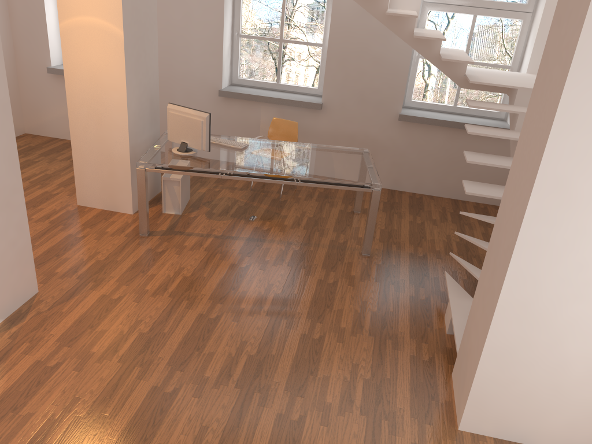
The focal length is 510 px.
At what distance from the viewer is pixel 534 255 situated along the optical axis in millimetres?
2560

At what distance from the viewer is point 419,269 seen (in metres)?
4.85

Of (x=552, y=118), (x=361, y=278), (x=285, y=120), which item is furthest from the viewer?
(x=285, y=120)

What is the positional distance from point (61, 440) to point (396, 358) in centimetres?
218

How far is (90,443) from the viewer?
9.11 ft

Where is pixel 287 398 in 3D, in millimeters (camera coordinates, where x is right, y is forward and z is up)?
(-56, 3209, -1102)

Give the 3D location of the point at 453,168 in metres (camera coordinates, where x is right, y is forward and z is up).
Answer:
(1.98, 6.43, 0.67)

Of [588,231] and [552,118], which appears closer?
[552,118]

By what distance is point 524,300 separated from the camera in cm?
267

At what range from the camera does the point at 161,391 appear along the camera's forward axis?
10.4ft

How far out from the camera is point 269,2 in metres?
8.04

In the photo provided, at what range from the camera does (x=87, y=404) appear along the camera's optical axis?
3020 millimetres

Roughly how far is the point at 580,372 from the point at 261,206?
3.76m

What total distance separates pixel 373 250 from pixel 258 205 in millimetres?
1486

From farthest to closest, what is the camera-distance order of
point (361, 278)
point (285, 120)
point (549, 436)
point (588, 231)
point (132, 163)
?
point (285, 120) → point (132, 163) → point (361, 278) → point (549, 436) → point (588, 231)

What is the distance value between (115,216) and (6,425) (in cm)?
272

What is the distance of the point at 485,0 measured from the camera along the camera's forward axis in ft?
19.4

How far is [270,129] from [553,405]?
14.2ft

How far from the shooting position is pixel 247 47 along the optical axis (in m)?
8.39

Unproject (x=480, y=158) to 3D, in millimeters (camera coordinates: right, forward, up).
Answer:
(1606, 4457, 555)

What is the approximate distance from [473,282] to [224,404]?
2658 mm

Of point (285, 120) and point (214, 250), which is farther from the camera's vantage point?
point (285, 120)

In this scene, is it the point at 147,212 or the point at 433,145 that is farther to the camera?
the point at 433,145
